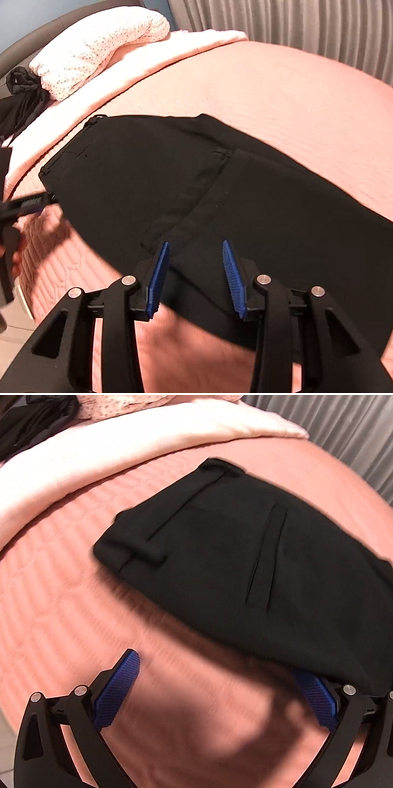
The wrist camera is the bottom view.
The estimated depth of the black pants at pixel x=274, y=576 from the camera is 13 cm.
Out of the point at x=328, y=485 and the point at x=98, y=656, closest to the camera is the point at x=98, y=656.
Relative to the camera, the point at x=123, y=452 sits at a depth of 19 cm.
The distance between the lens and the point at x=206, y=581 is 13 cm.
